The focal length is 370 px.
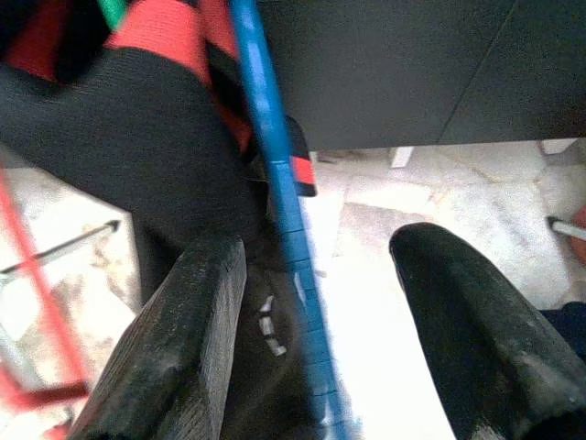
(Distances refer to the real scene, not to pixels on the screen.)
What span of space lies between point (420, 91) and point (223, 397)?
1.818 feet

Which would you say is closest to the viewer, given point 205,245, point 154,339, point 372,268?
point 154,339

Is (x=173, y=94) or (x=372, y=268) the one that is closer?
(x=173, y=94)

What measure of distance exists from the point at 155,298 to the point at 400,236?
6.5 centimetres

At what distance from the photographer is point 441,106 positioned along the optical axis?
0.585 m

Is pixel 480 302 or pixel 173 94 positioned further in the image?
pixel 173 94

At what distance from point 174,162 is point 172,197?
1.1 cm

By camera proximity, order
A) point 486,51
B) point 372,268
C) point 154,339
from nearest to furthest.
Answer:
point 154,339 < point 486,51 < point 372,268

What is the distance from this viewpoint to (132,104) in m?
0.096

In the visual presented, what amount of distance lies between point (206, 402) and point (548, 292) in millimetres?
938

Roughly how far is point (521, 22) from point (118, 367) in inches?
21.40

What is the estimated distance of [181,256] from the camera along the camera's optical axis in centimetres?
8.2

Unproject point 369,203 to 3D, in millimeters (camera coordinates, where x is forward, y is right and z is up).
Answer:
(890, 170, 40)

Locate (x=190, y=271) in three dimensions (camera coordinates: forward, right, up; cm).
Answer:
(7.2, -2.1, -1.0)

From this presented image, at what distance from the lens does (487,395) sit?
6.0 cm

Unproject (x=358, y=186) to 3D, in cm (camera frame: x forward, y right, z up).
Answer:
(90.6, 14.7, 8.0)

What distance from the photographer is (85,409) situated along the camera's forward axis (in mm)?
55

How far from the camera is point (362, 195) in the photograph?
89.7 centimetres

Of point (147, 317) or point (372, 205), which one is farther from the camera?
point (372, 205)

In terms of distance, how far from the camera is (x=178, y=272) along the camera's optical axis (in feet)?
0.241

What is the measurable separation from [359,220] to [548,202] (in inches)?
17.57

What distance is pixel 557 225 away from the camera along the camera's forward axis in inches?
32.90

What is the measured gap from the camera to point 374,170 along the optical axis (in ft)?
3.012
